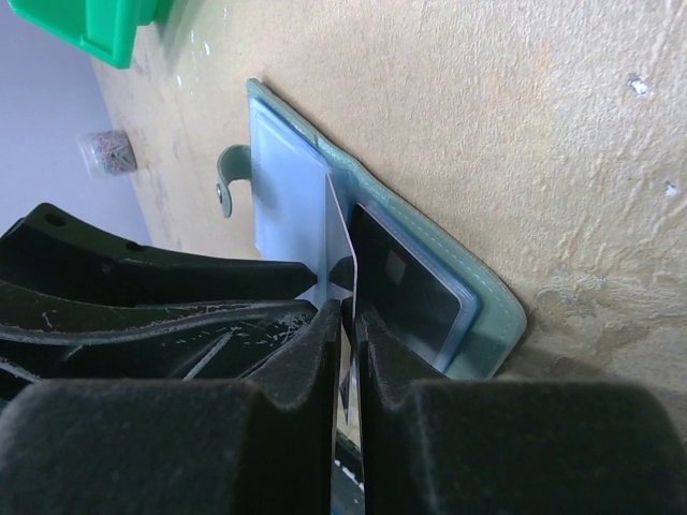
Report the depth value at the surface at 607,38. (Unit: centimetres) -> Looks like 8 centimetres.
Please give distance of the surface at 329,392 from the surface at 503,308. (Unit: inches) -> Looks like 2 inches.
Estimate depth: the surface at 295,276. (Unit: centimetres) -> The camera is 19 centimetres from the surface at 295,276.
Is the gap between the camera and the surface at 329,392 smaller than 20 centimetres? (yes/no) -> yes
